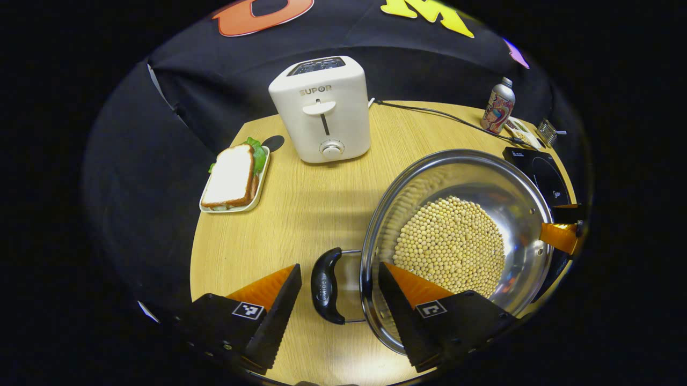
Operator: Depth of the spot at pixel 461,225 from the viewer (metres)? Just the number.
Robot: 0.181
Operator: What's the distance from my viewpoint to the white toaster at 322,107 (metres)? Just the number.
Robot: 0.171
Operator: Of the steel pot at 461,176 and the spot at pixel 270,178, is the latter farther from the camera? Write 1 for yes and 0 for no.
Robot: 1
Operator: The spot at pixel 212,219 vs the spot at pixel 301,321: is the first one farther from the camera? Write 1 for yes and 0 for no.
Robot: 1
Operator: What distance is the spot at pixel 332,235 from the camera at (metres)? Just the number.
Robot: 0.209
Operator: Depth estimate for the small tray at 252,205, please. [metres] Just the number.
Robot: 0.227
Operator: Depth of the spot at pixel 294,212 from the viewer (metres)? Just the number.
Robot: 0.231
